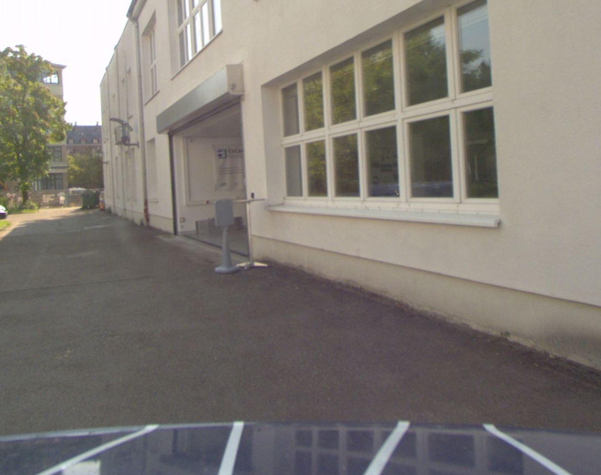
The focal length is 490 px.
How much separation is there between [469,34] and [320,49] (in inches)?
79.2

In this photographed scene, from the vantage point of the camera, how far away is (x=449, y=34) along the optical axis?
481 cm

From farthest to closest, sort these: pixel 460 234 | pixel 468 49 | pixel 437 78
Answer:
pixel 437 78 > pixel 468 49 > pixel 460 234

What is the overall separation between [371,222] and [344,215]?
65cm

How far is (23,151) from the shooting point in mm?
37728

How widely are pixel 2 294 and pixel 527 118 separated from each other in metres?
7.74

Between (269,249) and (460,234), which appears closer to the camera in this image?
(460,234)

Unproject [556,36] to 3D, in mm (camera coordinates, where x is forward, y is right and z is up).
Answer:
(3536, 1763, 1418)

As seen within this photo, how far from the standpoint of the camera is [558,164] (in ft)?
12.1

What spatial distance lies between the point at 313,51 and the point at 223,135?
7.88m

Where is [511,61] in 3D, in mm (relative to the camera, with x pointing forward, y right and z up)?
(3871, 1600, 1370)

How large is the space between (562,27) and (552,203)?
1.23 m

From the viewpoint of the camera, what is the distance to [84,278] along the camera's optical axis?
896cm

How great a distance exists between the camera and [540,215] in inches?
152

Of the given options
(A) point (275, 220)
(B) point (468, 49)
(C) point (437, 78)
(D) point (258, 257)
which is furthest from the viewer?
(D) point (258, 257)

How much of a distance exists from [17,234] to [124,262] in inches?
457

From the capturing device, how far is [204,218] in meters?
15.3

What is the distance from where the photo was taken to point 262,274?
27.0 ft

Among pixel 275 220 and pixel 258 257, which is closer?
pixel 275 220

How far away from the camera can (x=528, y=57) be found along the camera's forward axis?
3727 mm

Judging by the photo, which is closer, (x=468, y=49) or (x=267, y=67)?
(x=468, y=49)

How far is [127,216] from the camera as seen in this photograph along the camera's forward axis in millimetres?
23538

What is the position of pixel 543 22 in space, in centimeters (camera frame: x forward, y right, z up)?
(360, 172, 156)
